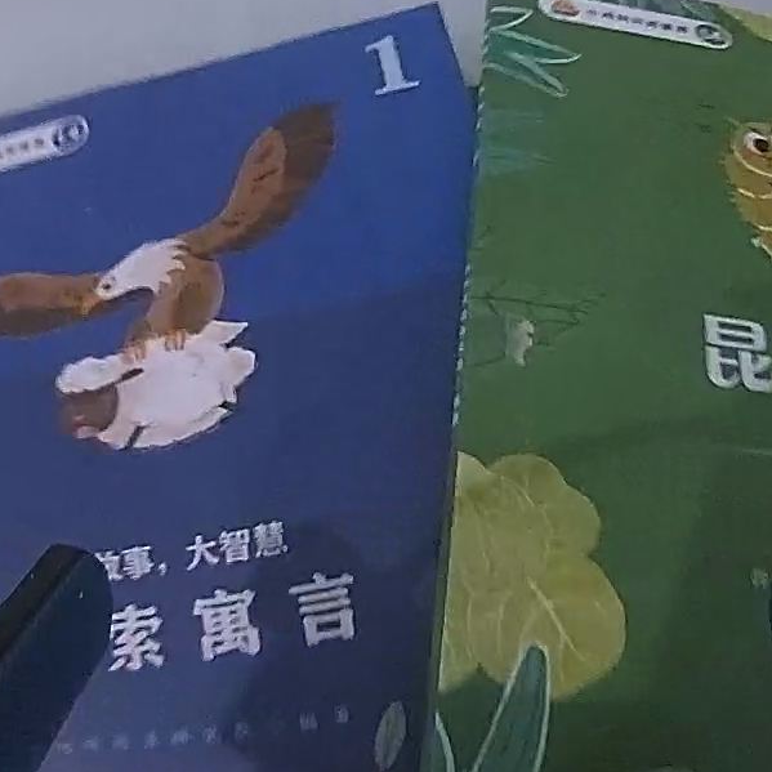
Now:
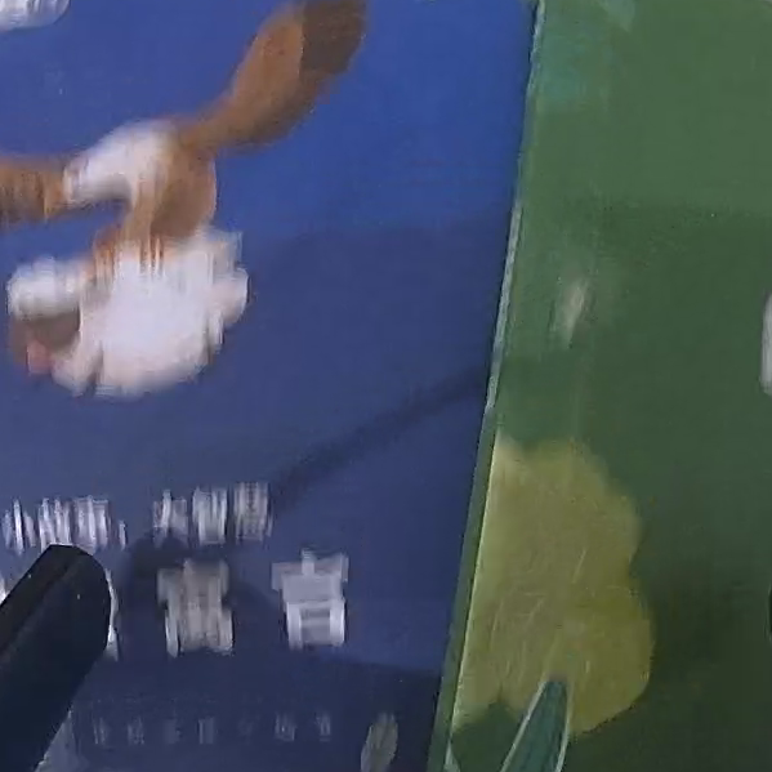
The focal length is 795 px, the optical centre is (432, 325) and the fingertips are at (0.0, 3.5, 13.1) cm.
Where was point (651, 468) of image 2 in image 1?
[608, 466]
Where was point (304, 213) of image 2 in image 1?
[297, 293]
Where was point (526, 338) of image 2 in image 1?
[481, 370]
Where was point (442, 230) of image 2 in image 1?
[413, 292]
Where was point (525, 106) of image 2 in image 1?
[472, 177]
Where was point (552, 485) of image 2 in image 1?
[514, 488]
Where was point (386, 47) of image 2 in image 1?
[355, 148]
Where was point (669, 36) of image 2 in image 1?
[600, 99]
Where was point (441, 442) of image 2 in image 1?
[426, 469]
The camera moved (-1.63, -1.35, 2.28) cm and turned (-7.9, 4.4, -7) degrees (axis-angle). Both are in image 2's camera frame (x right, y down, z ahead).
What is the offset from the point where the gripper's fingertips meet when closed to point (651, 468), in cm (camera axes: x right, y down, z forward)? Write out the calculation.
Match in image 1: (608, 466)
Lens distortion: small
Corrected for the turn = (608, 466) rotated by (7.9, -4.4, 7) degrees = (531, 370)
Disparity in x = 531 - 651 = -120 px
Pixels from centre = 531 - 432 = 99 px
Depth = (focal length · move right - pixels from centre · move ahead) / disparity = (795 · (-1.63) - 99 · 2.28) / (-120) = (-1295.85 - 225.72) / (-120) = -1521.57 / (-120) = 12.7 cm
Right of the camera ≈ 3.7 cm
Down from the camera ≈ 2.4 cm
From the fingertips = (right, down, depth) - fingertips = (3.7, 2.4, 12.7) - (0.0, 3.5, 13.1) = (3.7, -1.1, -0.4) cm
Between the fingers? maybe
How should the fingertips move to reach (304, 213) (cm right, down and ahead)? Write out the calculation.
Match in image 1: (297, 293)
Lens distortion: small
Corrected for the turn = (297, 293) rotated by (7.9, -4.4, 7) degrees = (242, 160)
Disparity in x = 242 - 304 = -62 px
Pixels from centre = 242 - 432 = -190 px
Depth = (focal length · move right - pixels from centre · move ahead) / disparity = (795 · (-1.63) - (-190) · 2.28) / (-62) = (-1295.85 - (-433.2)) / (-62) = -862.65 / (-62) = 13.9 cm
Right of the camera = (x - centre x) · depth / focal length = (304 - 432) · 13.9 / 795 = -2.2 cm
Down from the camera = (y - centre y) · depth / focal length = (213 - 325) · 13.9 / 795 = -2.0 cm
From the fingertips = (right, down, depth) - fingertips = (-2.2, -2.0, 13.9) - (0.0, 3.5, 13.1) = (-2.2, -5.5, 0.8) cm
Between the fingers? no
